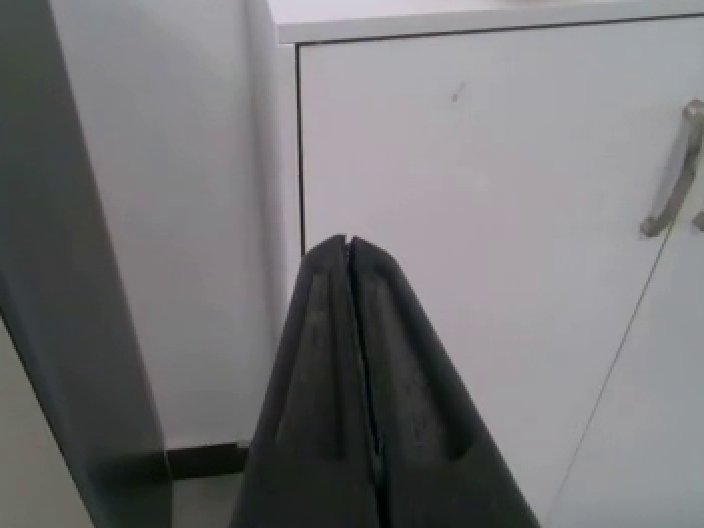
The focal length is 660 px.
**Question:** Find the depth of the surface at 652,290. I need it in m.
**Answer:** Roughly 0.445 metres.

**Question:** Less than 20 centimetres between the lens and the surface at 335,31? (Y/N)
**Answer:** N

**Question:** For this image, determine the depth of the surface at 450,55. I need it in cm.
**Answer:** It's about 31.6 centimetres away.

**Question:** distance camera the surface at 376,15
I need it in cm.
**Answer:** Roughly 30.2 centimetres.

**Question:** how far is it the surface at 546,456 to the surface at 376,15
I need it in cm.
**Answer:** Estimated: 40.5 centimetres.

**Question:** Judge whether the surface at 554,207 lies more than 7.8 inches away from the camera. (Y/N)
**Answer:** Y

